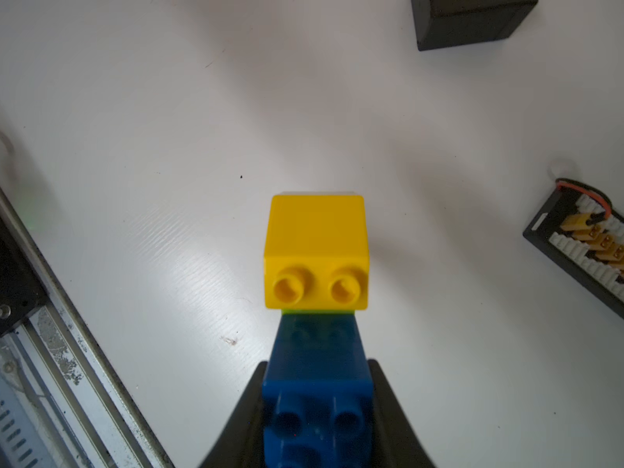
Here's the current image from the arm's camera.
> I want to know how far the point at x=478, y=269 is from the camera.
(A) 0.275 meters
(B) 0.080 meters
(C) 0.148 meters
A
> Quick sanity check: the point at x=589, y=147 more than 0.5 meters out from the camera?
(A) No
(B) Yes
A
> Relative to the camera, is the point at x=341, y=428 farther off than the point at x=185, y=34?
(A) Yes
(B) No
B
> What's the distance from my viewpoint to the point at x=259, y=313?
(A) 0.170 meters
(B) 0.277 meters
(C) 0.105 meters
B
> For this image, determine the depth of the point at x=591, y=450.
(A) 0.173 meters
(B) 0.265 meters
B
